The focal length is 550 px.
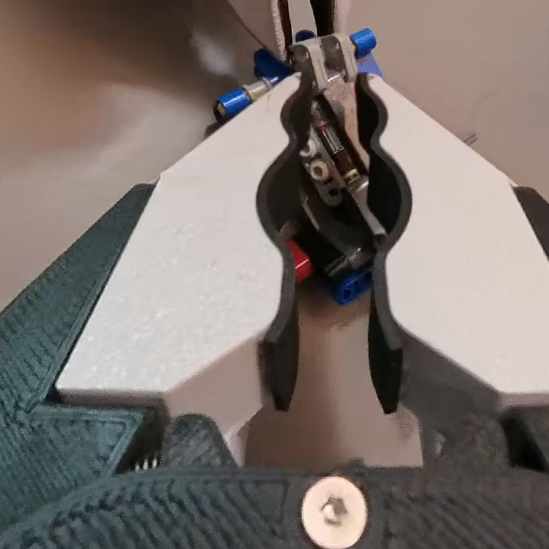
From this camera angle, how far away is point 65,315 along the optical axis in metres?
0.079

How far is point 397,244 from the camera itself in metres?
0.083

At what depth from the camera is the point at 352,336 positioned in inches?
7.30

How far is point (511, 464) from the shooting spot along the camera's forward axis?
6.6cm

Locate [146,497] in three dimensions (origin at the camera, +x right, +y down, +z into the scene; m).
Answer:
(-0.011, 0.019, 0.059)

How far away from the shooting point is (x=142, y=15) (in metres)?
0.176

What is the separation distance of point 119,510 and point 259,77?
0.456ft

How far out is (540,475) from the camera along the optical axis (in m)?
0.057

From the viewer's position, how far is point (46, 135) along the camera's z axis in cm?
16.3

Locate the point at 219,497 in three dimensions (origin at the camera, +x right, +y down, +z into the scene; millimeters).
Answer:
(-4, 19, 59)

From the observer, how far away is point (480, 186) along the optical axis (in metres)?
0.090

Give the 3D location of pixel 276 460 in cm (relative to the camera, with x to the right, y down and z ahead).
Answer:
(0.2, 4.8, 17.4)

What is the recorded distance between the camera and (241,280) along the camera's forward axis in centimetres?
8.1
